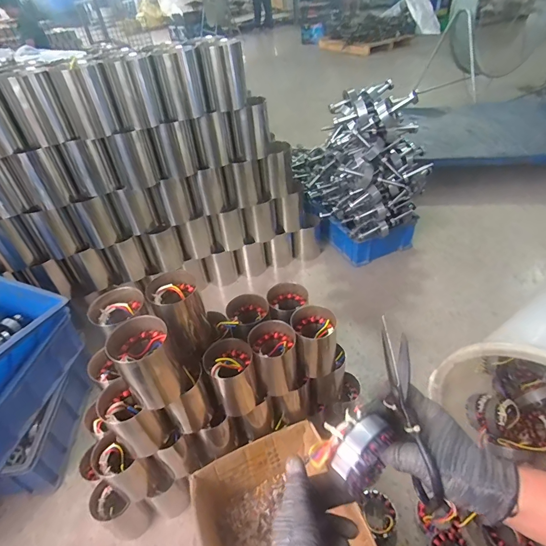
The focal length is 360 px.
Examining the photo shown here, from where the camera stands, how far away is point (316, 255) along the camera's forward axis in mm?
1524

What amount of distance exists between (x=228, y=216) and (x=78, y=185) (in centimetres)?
48.4

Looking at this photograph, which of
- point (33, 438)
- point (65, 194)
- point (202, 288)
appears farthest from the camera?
point (202, 288)

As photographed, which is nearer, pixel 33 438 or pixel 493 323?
pixel 33 438

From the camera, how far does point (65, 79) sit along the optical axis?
2.931ft

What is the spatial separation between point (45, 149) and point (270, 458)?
3.222 feet

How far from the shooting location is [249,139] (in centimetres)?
116.1

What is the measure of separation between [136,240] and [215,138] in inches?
16.80

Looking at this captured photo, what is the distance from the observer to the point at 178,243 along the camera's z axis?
128.1 centimetres

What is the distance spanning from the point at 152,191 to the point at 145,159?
0.358ft

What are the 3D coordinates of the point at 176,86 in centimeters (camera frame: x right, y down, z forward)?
(-26.8, -51.5, 99.3)

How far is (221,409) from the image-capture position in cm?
74.5

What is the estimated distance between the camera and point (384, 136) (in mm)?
1113

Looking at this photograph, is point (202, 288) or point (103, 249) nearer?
point (103, 249)

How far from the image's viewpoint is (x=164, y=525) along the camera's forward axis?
816 millimetres

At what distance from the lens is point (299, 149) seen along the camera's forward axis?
6.135 ft

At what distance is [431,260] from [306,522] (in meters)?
1.32

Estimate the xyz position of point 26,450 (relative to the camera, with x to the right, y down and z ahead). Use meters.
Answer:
(-0.595, 0.428, 0.866)

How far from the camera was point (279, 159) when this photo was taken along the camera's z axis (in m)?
1.24

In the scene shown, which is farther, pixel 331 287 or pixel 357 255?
pixel 357 255

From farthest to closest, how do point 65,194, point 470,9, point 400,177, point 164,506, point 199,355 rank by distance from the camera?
point 470,9 → point 400,177 → point 65,194 → point 164,506 → point 199,355

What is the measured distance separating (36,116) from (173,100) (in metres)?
0.35

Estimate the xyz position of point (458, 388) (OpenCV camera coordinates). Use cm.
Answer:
(48.1, 30.1, 93.4)
